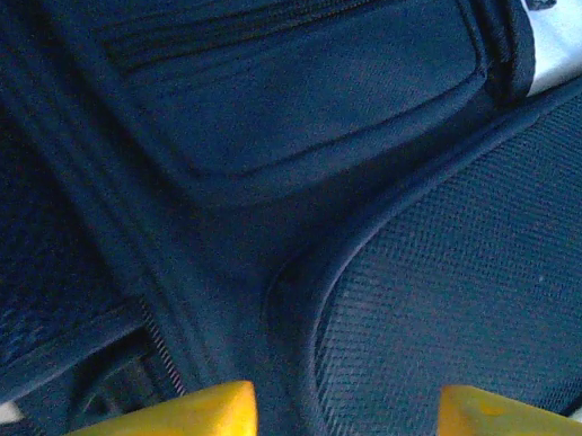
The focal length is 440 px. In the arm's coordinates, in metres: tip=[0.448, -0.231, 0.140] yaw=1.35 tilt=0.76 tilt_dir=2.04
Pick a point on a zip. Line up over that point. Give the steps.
Zip: at (135, 50)
Where the gripper would land: (293, 378)
Error right in the image ≈ -0.034 m
Error up in the image ≈ 0.080 m
Image right, in the arm's axes = (cos(yaw), sin(yaw)) = (cos(1.35), sin(1.35)) = (0.219, 0.976)
Image up, in the arm's axes = (-sin(yaw), cos(yaw)) = (-0.976, 0.219)
Move = error right × image right + error up × image up = -0.034 × (0.219, 0.976) + 0.080 × (-0.976, 0.219) = (-0.086, -0.016) m
Goal = tip + move = (0.448, -0.231) + (-0.086, -0.016) = (0.362, -0.247) m
Length of the move = √((-0.086)² + (-0.016)²) = 0.087 m
Lined up already (within 0.02 m)? 0.087 ≥ 0.02, so no
